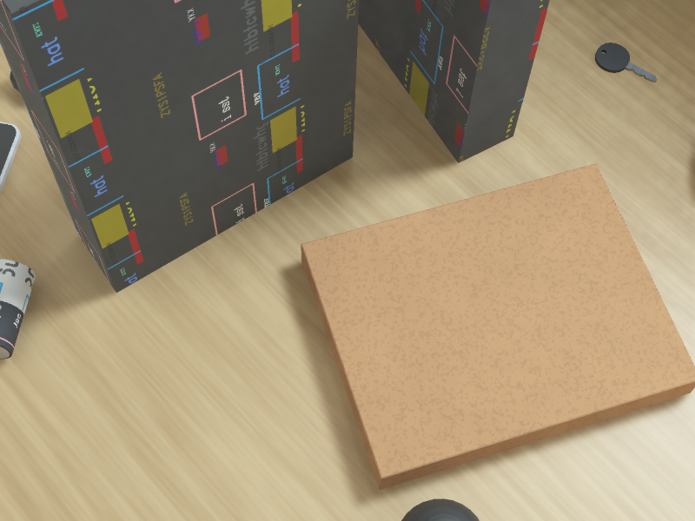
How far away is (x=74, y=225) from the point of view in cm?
81.9

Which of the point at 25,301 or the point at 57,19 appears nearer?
the point at 57,19

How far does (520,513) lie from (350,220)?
24.3 cm

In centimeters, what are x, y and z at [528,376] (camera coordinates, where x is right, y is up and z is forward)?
(12.0, -7.7, 76.0)

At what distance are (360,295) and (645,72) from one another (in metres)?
0.308

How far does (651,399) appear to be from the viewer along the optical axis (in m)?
0.768

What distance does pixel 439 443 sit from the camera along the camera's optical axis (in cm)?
73.8

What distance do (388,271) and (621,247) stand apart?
0.165m

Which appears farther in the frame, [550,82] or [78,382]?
[550,82]

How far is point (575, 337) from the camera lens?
2.537ft

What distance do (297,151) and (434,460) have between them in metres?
0.236

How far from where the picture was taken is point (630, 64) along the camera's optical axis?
907 millimetres

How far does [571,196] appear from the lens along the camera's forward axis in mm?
823

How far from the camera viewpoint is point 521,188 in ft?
2.706

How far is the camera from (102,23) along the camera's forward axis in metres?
0.580

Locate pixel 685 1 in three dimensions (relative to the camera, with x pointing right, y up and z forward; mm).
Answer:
(277, 213, 940)

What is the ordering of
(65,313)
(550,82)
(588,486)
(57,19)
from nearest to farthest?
1. (57,19)
2. (588,486)
3. (65,313)
4. (550,82)
